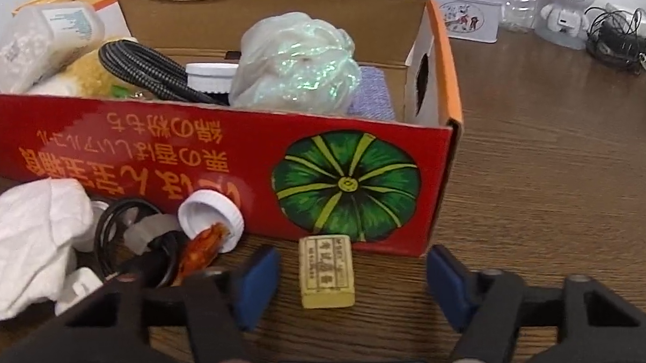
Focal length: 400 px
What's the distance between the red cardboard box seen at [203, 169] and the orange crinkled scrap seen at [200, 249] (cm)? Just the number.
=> 3.4
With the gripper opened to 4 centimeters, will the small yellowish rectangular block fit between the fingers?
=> yes
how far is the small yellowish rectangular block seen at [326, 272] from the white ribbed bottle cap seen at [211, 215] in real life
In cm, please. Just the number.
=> 5.7
